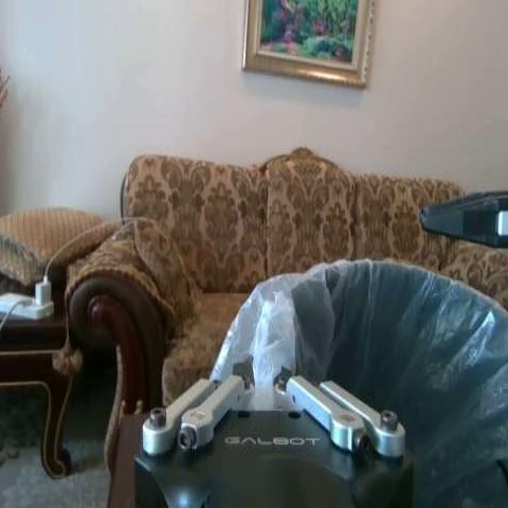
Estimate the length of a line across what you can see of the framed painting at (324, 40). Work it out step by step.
Actual size: about 80.6 cm
Opposite edges: (244, 35), (371, 44)
Size in pixels = sqrt((371 - 244)^2 + (44 - 35)^2) = 127 px
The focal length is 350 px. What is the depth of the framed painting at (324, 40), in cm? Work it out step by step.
Depth = focal length * actual size / size in pixels = 350 * 80.6 / 127 = 222.1 cm
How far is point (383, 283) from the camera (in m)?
0.290
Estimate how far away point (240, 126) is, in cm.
210.4
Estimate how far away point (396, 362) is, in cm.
28.7
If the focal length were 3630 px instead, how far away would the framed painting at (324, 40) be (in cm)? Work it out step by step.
Depth = focal length * actual size / size in pixels = 3630 * 80.6 / 127 = 2303.8 cm
